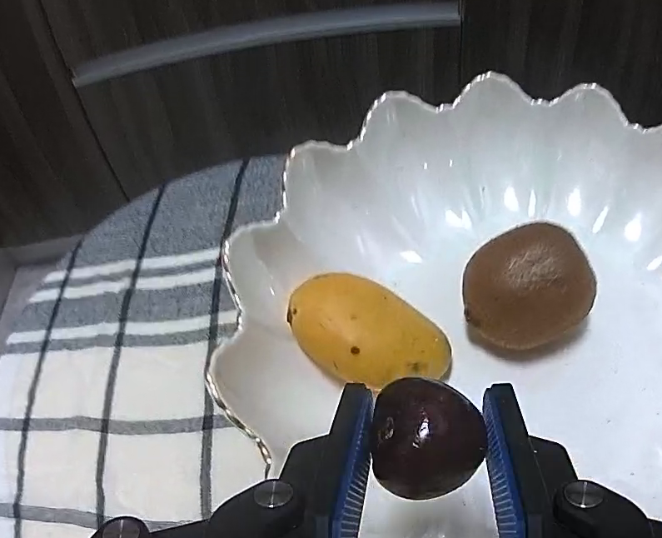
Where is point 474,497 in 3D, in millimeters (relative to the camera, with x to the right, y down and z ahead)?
(59, 100, 200)

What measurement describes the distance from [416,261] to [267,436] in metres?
0.137

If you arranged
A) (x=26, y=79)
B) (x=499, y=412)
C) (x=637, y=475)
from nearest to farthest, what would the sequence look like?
(x=499, y=412), (x=637, y=475), (x=26, y=79)

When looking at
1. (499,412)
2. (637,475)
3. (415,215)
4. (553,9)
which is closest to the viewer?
(499,412)

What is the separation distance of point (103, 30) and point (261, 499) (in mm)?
747

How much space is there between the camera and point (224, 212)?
0.343 meters

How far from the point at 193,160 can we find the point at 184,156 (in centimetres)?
1.7

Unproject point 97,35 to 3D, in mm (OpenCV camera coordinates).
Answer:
(-355, -332, 638)

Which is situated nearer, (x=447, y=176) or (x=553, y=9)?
(x=447, y=176)

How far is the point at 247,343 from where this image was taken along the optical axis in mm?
211

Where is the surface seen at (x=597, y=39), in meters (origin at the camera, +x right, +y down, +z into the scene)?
(0.385, -0.350, 0.635)

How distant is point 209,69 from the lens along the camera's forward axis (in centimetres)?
69.1

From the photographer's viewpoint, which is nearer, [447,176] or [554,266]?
[554,266]

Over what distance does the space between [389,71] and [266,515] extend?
711 millimetres

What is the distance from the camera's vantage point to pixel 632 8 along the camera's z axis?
1.915 ft

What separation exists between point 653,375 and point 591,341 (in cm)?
3.8

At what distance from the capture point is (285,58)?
0.682m

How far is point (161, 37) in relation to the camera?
2.144 ft

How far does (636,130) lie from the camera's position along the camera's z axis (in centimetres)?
25.1

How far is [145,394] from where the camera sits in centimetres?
26.6

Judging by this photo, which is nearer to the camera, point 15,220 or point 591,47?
point 591,47

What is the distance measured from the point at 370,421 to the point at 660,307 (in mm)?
214

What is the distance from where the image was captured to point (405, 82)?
28.20 inches
